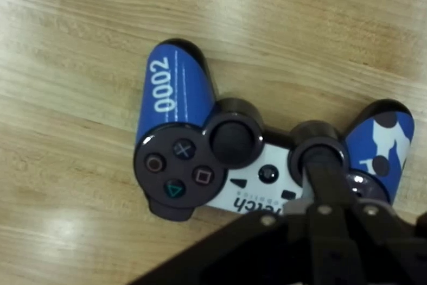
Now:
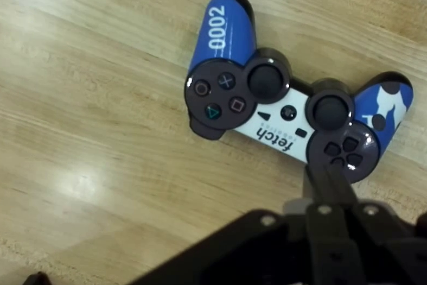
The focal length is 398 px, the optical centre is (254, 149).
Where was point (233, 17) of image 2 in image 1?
[183, 69]
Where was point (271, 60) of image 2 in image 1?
[235, 114]
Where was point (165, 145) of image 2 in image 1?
[119, 227]
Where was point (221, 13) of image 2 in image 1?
[164, 67]
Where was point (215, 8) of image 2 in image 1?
[157, 62]
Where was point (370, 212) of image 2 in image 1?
on the gripper
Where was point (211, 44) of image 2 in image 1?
[157, 106]
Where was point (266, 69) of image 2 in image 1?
[230, 126]
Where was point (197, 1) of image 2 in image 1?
[141, 53]
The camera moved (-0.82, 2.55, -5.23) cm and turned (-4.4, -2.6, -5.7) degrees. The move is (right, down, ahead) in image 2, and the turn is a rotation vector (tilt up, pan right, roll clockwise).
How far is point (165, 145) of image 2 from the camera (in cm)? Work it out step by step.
Match in image 1: (119, 227)
Lens distortion: small
With the camera's turn undone = (119, 227) rotated by (4.4, 2.6, 5.7) degrees = (135, 182)
Parallax in y = 182 - 145 = 37 px
Pixels from centre = 182 - 149 = 33 px
Depth = (focal length * move down - pixels from centre * move ahead) / parallax = (398 * 2.55 - 33 * (-5.23)) / 37 = (1014.9 - (-172.59)) / 37 = 1187.49 / 37 = 32.1 cm
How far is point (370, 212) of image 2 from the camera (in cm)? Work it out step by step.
Match in image 1: it moves with the camera, so can't triangulate
Estimated depth ~ 12.5 cm
